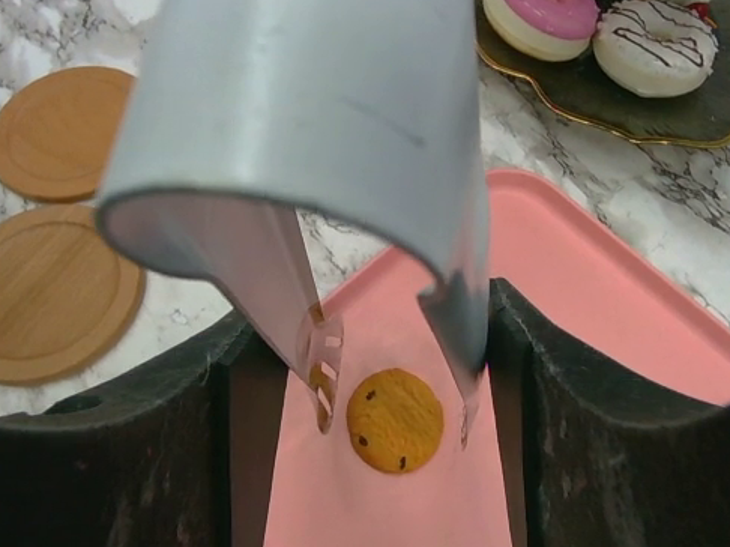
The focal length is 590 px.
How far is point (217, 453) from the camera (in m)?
0.086
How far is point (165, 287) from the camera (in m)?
0.287
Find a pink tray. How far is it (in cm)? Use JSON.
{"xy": [341, 516], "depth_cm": 24.1}
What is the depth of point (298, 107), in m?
0.067
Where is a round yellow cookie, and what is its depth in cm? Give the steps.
Location: (394, 414)
Edge pixels: (395, 368), (395, 472)
Size in pixels = 472 - 368 = 104 px
Physical size ≈ 4.3 cm
Depth = focal length × physical size / size in pixels = 590 × 4.3 / 104 = 24.4 cm
